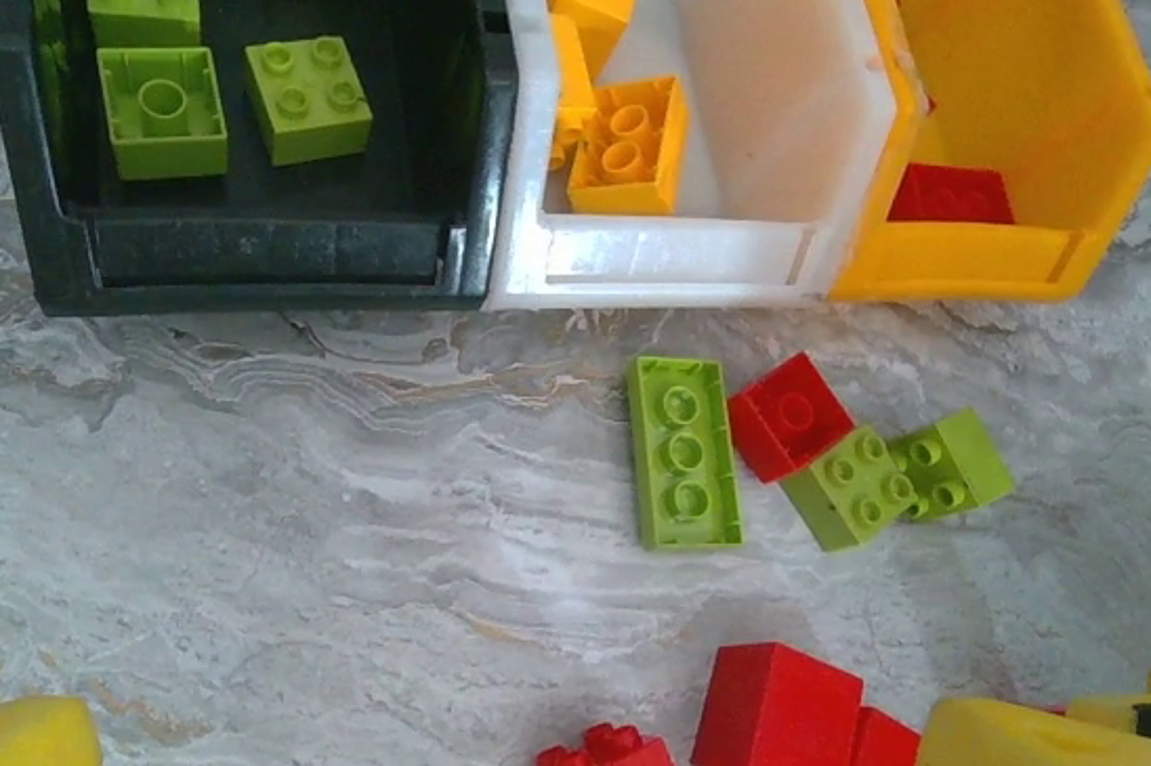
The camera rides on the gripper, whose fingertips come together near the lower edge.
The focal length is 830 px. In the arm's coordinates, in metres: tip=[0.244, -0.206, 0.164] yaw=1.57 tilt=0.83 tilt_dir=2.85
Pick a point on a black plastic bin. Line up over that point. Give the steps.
Black plastic bin: at (265, 257)
Going straight down, the gripper lands at: (344, 732)
Gap right in the picture ≈ -0.034 m
Gap up in the picture ≈ 0.121 m
Picture right, in the arm's axes = (cos(yaw), sin(yaw)) = (cos(1.57), sin(1.57)) = (0.001, 1.000)
Picture up, in the arm's axes = (-sin(yaw), cos(yaw)) = (-1.000, 0.001)
Move = gap right · picture right + gap up · picture up = -0.034 · (0.001, 1.000) + 0.121 · (-1.000, 0.001) = (-0.121, -0.034) m
Goal = tip + move = (0.244, -0.206) + (-0.121, -0.034) = (0.123, -0.240) m
Length of the move = √((-0.121)² + (-0.034)²) = 0.126 m
Lined up to begin with (within 0.02 m)? 0.126 ≥ 0.02, so no
